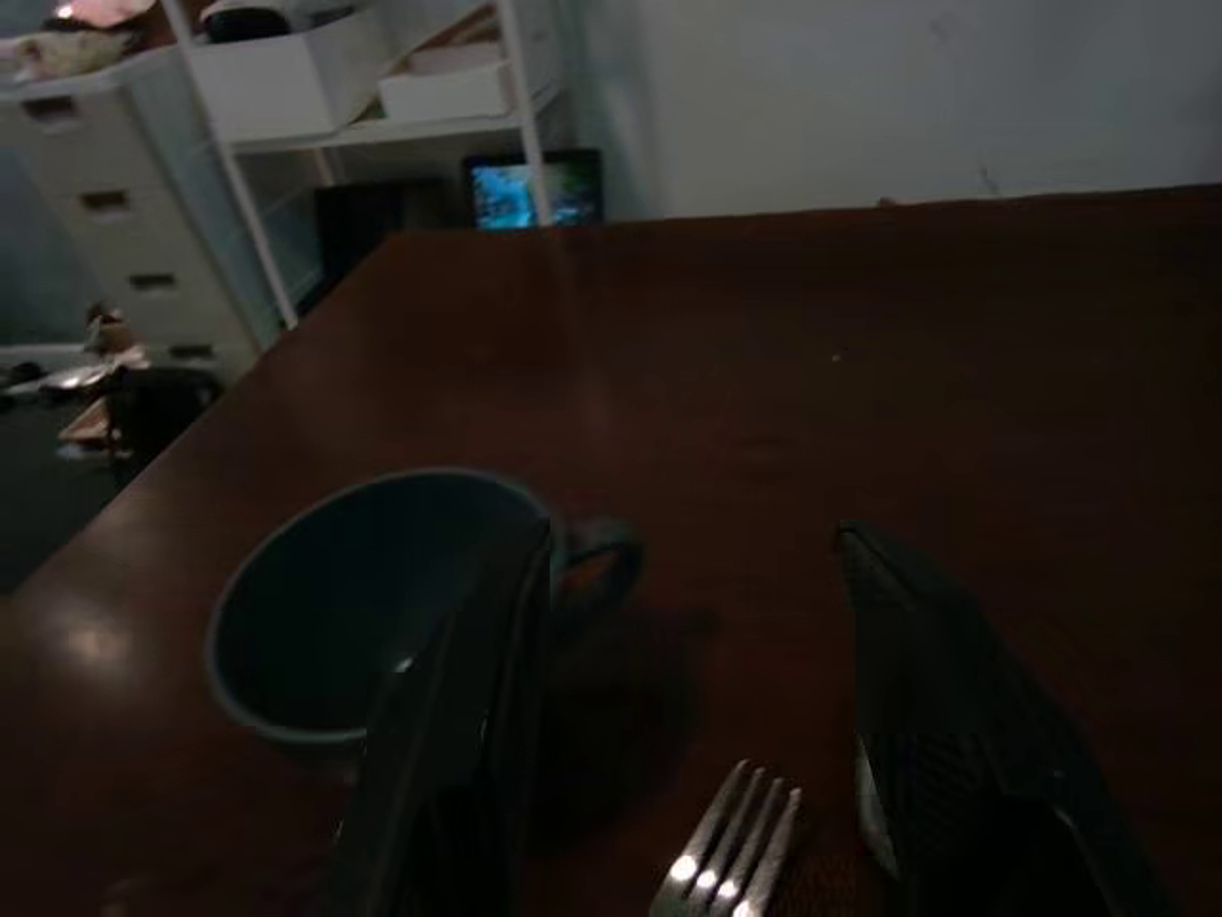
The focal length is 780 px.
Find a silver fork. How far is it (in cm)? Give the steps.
Pixel: (718, 877)
Endpoints: (693, 835), (776, 877)
Size in the image = √((776 − 693)² + (877 − 835)²) = 93 px
Physical size ≈ 2.4 cm
Depth = focal length × physical size ÷ size in the image = 780 × 2.4 ÷ 93 = 20.1 cm
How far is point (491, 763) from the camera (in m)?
0.07
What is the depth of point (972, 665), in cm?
7.4
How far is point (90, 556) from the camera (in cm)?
37.1
